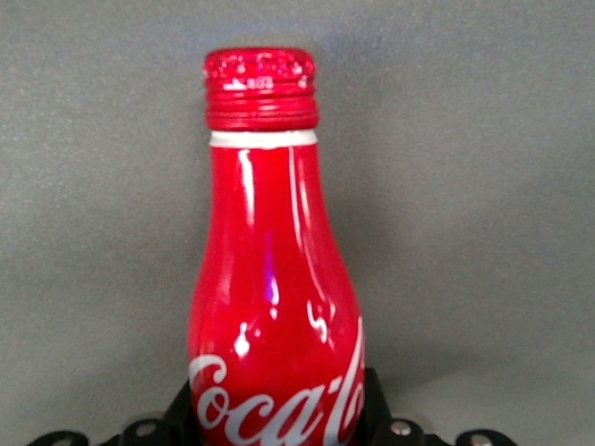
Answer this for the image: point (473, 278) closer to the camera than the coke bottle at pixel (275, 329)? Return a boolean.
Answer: false
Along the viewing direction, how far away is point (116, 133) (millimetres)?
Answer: 135 mm
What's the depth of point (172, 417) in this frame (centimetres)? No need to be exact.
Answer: 12 cm
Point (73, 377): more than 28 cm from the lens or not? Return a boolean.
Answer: false
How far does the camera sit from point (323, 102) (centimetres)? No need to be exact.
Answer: 14 cm
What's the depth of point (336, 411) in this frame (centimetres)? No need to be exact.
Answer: 11 cm
